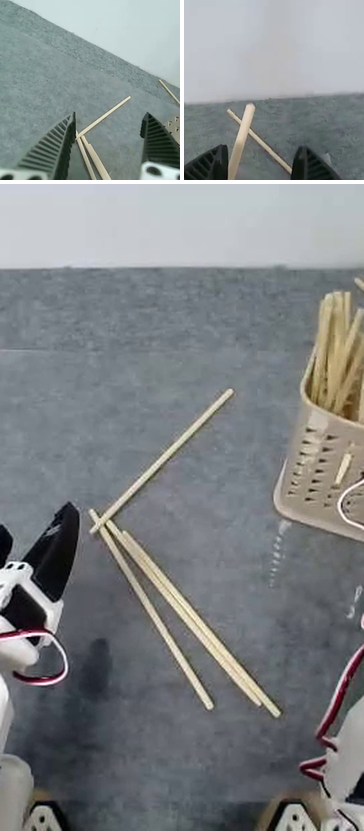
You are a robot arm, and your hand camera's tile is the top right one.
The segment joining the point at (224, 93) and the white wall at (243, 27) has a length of twelve centimetres.
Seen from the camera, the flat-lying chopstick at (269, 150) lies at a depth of thirty-five centimetres.
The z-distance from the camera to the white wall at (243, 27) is thirty-two centimetres.
